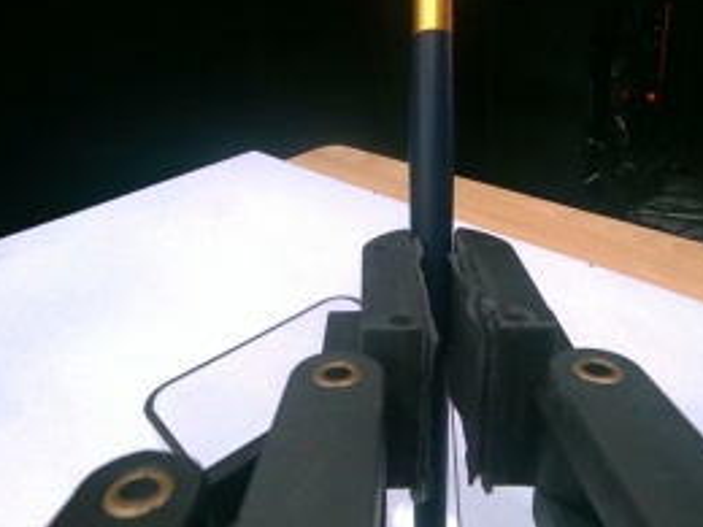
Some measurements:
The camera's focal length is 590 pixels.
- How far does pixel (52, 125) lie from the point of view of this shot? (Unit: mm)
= 1096
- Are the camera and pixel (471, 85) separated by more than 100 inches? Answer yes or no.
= No
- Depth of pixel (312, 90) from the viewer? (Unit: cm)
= 140.9
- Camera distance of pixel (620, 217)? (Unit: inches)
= 66.5
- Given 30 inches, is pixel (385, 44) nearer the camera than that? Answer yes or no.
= No
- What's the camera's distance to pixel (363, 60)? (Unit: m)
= 1.468
